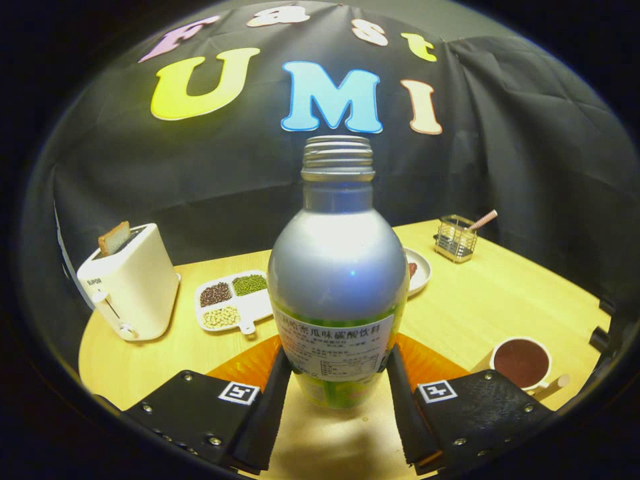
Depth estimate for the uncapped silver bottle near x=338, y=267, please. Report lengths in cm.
7.3 centimetres
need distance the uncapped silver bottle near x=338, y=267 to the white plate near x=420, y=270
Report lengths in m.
0.394 metres
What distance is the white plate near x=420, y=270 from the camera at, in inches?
16.1 inches
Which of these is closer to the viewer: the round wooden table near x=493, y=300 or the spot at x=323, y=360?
the spot at x=323, y=360
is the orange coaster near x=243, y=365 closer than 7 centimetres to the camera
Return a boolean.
false
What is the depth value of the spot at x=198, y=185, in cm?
49.3 centimetres
